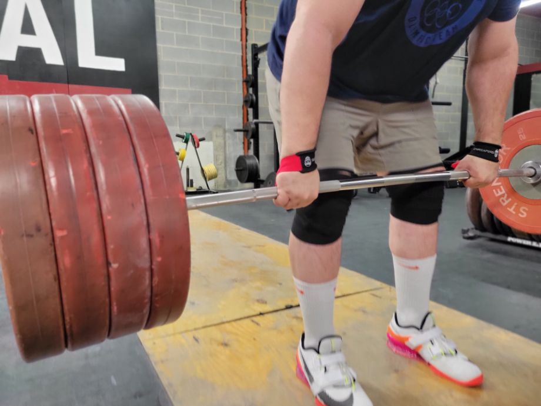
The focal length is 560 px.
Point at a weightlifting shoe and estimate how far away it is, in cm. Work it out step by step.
Location: (433, 350)
Edge pixels: (389, 323), (482, 381)
Size in the image = √((482 − 389)² + (381 − 323)²) = 110 px
True size ≈ 31.1 cm
Distance = focal length × true size ÷ size in the image = 560 × 31.1 ÷ 110 = 158.3 cm
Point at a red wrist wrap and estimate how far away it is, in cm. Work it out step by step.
Location: (299, 162)
Edge pixels: (280, 166), (314, 159)
Size in the image = √((314 − 280)² + (166 − 159)²) = 35 px
True size ≈ 8.4 cm
Distance = focal length × true size ÷ size in the image = 560 × 8.4 ÷ 35 = 134.4 cm
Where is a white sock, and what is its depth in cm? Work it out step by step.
Location: (316, 310)
Edge pixels: (316, 283), (317, 348)
Size in the image = √((317 − 316)² + (348 − 283)²) = 65 px
True size ≈ 17.4 cm
Distance = focal length × true size ÷ size in the image = 560 × 17.4 ÷ 65 = 149.9 cm
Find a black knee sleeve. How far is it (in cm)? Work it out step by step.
Location: (324, 212)
Edge pixels: (307, 242), (348, 170)
Size in the image = √((348 − 307)² + (242 − 170)²) = 83 px
True size ≈ 21.5 cm
Distance = focal length × true size ÷ size in the image = 560 × 21.5 ÷ 83 = 145.1 cm
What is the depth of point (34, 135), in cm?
110.8
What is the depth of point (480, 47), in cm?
159.5
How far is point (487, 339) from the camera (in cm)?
174.1
